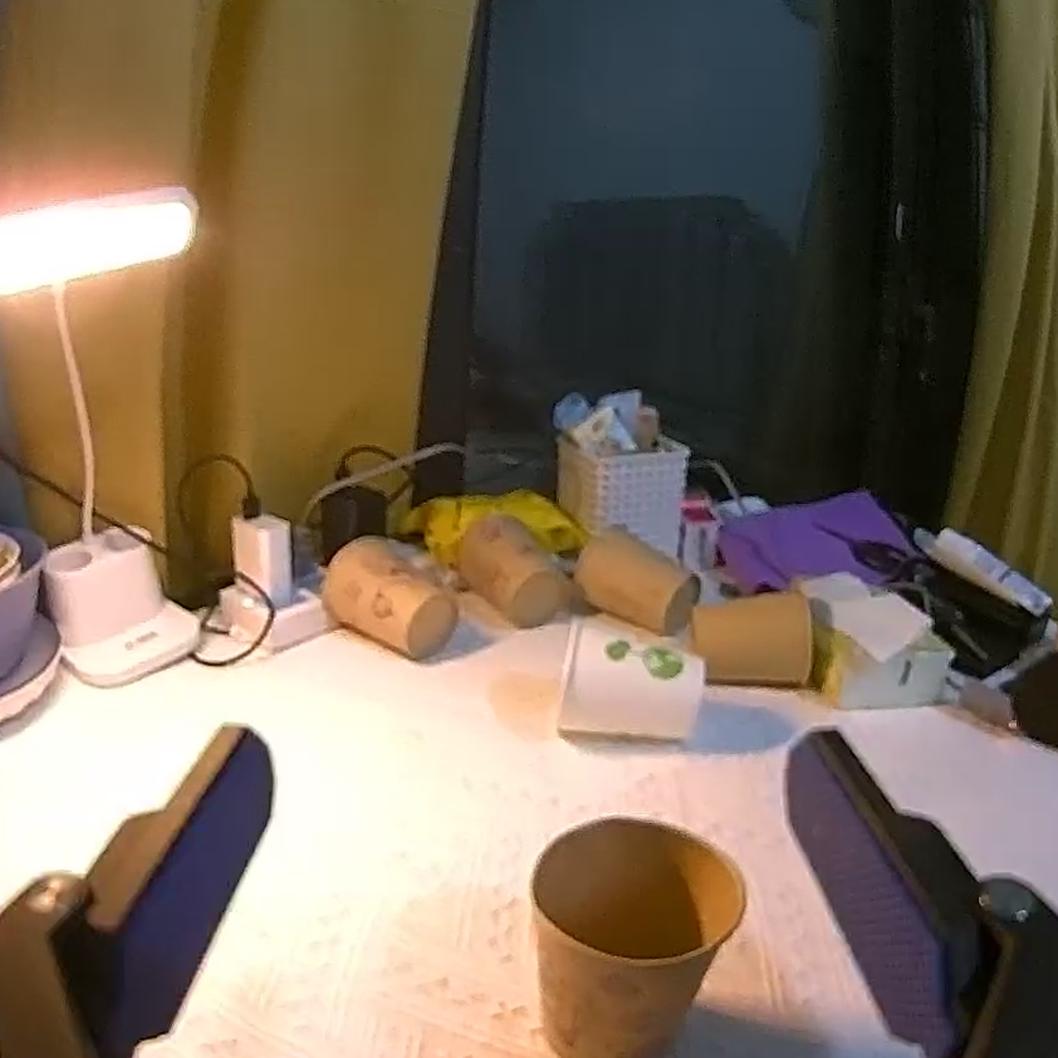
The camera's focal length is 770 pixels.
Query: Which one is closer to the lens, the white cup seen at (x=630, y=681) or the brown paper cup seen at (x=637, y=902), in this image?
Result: brown paper cup
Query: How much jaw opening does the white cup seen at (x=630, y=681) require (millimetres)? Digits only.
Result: 82
